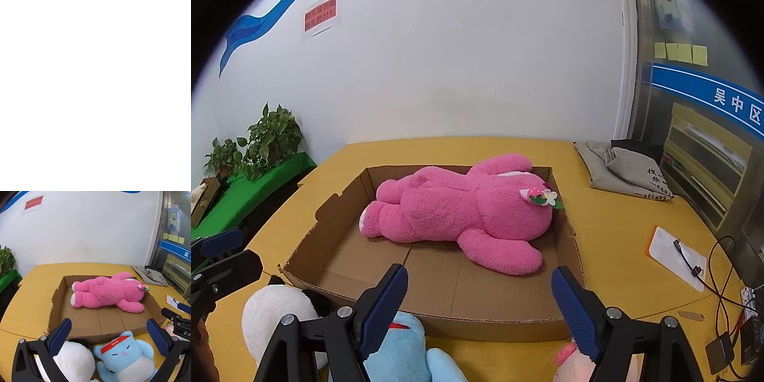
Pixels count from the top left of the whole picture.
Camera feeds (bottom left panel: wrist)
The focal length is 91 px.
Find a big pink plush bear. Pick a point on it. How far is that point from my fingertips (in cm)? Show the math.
Where the fingertips would meet: pixel (109, 316), depth ~ 13.1 cm
Big pink plush bear: pixel (107, 292), depth ~ 38.0 cm
Forward = object depth - fingertip depth = 38.0 - 13.1 = 24.9 cm
Right of the fingertips ~ -0.6 cm
Down from the fingertips ~ -3.4 cm
Total distance = sqrt(forward**2 + right**2 + down**2) = sqrt(24.9**2 + (-0.6)**2 + (-3.4)**2) = 25.1 cm
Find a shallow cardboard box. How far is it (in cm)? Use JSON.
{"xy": [84, 321], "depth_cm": 34.0}
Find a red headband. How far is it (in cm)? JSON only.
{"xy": [114, 344], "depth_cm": 21.8}
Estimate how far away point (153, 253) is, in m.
0.985
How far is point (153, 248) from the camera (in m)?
0.957
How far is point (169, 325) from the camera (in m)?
0.290
